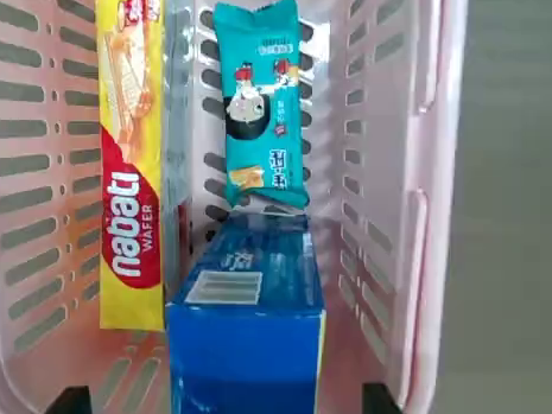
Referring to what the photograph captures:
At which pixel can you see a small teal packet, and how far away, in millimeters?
(262, 104), 274 millimeters

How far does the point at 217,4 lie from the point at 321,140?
10.7 cm

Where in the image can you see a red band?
(131, 141)

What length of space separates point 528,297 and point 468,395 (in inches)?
3.39

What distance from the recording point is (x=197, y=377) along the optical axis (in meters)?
0.16

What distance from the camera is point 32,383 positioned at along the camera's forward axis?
8.14 inches

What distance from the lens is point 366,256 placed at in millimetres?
240

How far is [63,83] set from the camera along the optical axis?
24.9 cm

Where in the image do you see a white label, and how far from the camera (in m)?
[224, 287], 0.171 m

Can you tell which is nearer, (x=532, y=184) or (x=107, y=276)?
(x=107, y=276)

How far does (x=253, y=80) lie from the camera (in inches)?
10.71

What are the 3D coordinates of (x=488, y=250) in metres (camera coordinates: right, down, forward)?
(0.148, 0.031, 0.325)

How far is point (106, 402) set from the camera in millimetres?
218

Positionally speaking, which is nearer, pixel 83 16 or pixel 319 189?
pixel 83 16

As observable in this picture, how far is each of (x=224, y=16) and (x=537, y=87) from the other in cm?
20.5

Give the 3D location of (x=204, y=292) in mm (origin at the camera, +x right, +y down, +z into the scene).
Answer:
(-26, 31, 165)

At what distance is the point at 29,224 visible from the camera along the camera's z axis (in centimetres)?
21.8

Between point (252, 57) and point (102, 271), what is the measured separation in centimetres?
14.7

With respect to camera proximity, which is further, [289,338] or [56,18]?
[56,18]

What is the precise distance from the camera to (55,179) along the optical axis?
241 millimetres
